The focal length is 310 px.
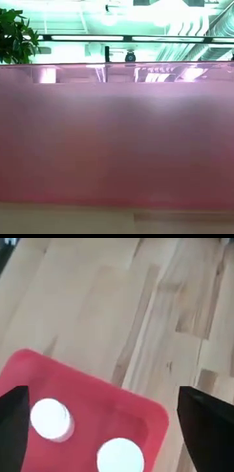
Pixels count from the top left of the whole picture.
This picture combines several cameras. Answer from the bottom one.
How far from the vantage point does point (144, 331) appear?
0.428m

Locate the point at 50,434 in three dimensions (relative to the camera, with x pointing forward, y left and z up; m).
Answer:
(0.317, 0.070, -0.082)

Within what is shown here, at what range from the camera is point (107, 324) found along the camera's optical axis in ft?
1.412

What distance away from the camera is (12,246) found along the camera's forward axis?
47.9 centimetres

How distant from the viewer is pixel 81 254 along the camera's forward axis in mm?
473

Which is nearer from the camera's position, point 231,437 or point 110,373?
point 231,437

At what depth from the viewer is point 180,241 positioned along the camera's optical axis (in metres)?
0.481

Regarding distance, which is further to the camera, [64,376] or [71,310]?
[71,310]

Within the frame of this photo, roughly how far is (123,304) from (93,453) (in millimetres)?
205

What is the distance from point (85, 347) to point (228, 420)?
34.5 centimetres

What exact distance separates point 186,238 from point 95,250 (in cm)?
13.9

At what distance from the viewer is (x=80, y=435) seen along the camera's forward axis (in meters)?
0.377

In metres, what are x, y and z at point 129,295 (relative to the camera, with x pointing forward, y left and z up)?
(0.447, -0.016, 0.085)

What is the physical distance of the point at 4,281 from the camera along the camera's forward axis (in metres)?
0.456

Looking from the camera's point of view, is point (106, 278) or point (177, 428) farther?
point (106, 278)

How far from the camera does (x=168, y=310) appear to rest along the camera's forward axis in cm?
43.9

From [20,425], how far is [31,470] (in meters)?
0.305
